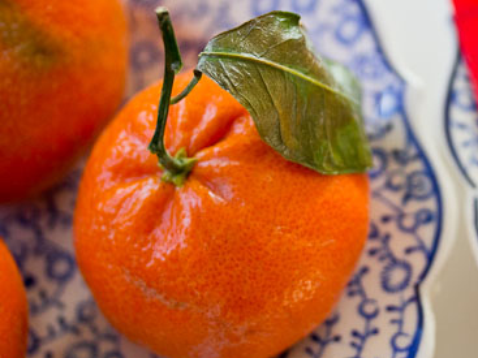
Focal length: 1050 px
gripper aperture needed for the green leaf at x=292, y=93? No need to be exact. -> ~2 centimeters
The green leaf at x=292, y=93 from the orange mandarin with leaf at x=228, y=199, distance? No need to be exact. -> ~3 centimeters
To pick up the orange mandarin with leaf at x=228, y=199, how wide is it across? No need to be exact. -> ~6 centimeters
